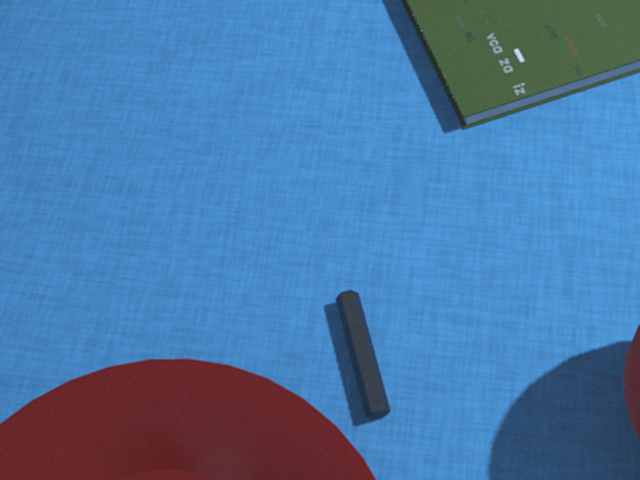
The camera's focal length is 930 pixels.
How far into the scene is the point at (105, 457), counting from the camera?
around 33.4 cm
What's the camera's distance to the point at (206, 402)?
around 33.4 cm
Depth check: which is nearer the camera, the point at (188, 461) or the point at (43, 75)?
the point at (188, 461)
